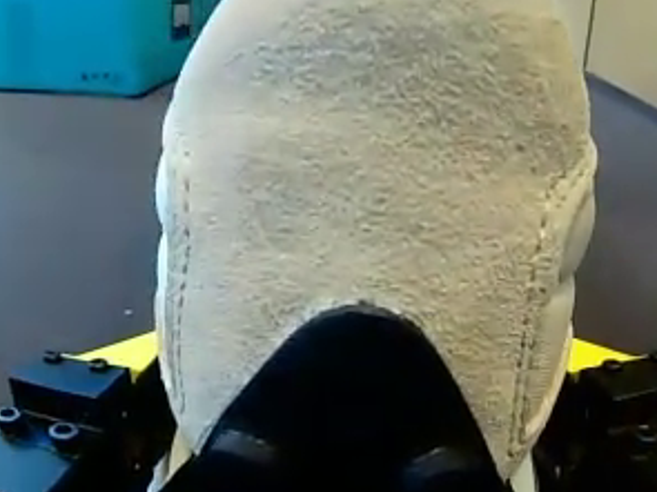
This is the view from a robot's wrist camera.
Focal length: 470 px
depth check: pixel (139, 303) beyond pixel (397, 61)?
yes

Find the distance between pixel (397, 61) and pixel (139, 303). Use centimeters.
14.6

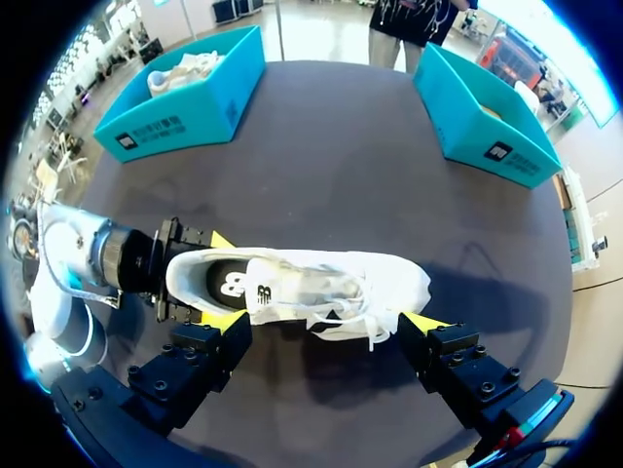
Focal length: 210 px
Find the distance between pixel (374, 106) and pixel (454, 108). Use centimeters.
16.7

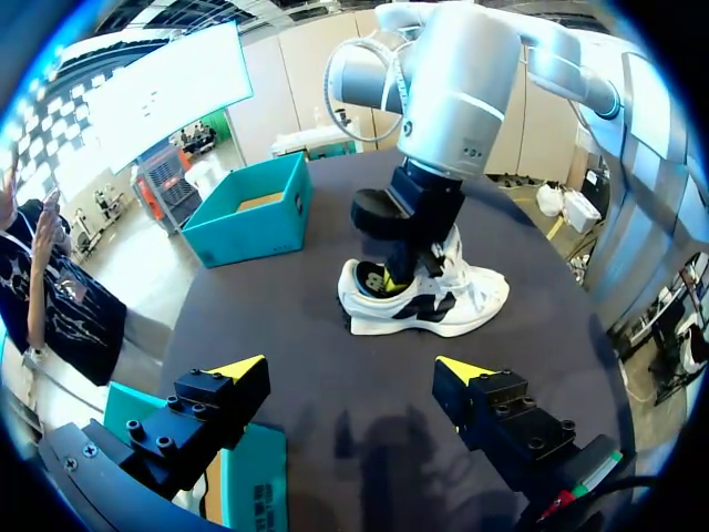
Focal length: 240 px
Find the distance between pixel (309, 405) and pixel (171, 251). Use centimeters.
309.2

